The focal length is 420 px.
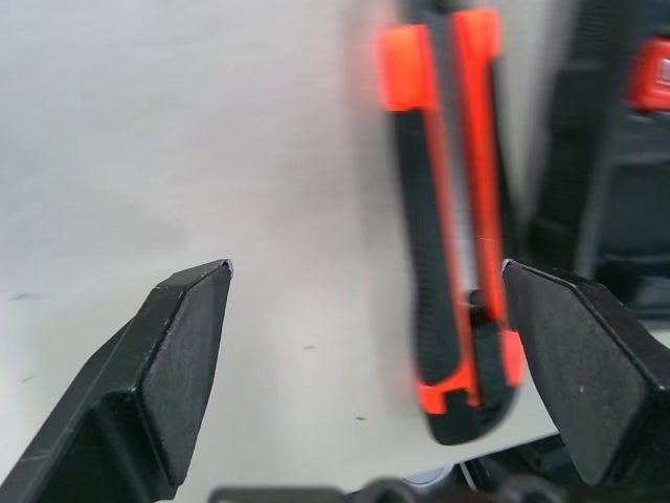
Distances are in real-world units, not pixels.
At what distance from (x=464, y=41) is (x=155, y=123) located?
0.246 feet

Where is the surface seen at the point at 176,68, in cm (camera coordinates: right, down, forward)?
(-3.5, -4.1, 9.1)

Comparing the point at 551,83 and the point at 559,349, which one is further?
the point at 551,83

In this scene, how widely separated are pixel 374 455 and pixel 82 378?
0.12m

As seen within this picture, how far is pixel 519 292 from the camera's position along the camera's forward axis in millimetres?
95

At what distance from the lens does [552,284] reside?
8.2 centimetres

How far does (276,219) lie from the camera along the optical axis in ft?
0.36

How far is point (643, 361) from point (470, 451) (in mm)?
129

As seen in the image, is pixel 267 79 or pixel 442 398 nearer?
pixel 267 79

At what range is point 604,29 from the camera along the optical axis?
9.6 cm

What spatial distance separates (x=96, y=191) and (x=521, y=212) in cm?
11.5

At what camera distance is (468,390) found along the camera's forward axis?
0.455 ft

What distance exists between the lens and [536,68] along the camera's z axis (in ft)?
0.39

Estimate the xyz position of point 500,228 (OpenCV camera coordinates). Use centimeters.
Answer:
(4.9, -0.7, 12.1)

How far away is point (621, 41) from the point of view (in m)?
0.09

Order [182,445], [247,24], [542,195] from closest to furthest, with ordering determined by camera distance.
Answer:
[182,445] < [247,24] < [542,195]

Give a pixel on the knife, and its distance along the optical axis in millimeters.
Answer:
(454, 240), 117 millimeters

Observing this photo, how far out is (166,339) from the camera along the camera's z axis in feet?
0.22
